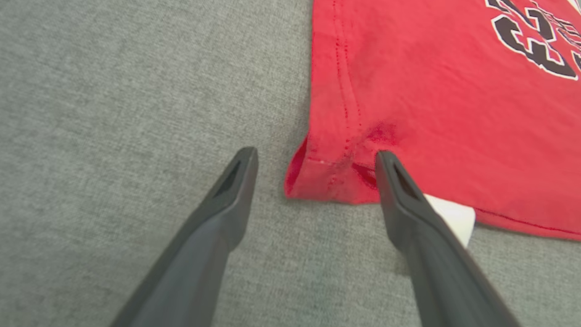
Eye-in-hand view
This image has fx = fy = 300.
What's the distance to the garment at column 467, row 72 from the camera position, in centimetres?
Maybe 15.6 cm.
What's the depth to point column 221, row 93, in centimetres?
Roughly 11.3 cm from the viewpoint.
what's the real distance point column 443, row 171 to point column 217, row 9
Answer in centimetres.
Looks like 12.0 cm.
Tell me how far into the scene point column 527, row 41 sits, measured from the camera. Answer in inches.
That's 7.7 in.
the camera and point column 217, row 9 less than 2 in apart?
no
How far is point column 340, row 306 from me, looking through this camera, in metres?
Approximately 0.104 m.
